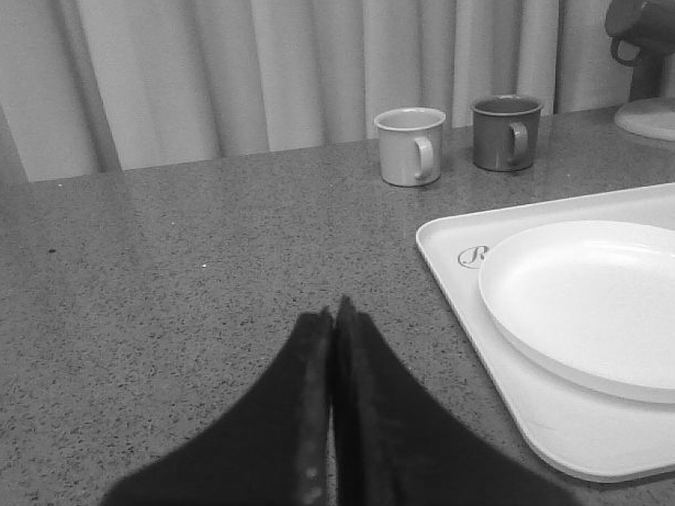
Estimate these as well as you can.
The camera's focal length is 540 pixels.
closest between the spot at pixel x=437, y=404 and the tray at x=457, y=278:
the spot at pixel x=437, y=404
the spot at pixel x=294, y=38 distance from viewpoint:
27 inches
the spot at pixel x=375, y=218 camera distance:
21 inches
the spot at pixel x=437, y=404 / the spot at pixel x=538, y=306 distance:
13 inches
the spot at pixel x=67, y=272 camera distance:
20 inches
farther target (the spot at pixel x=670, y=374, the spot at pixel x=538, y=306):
the spot at pixel x=538, y=306
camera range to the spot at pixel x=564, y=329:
14 inches
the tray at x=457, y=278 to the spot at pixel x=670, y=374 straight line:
6 inches
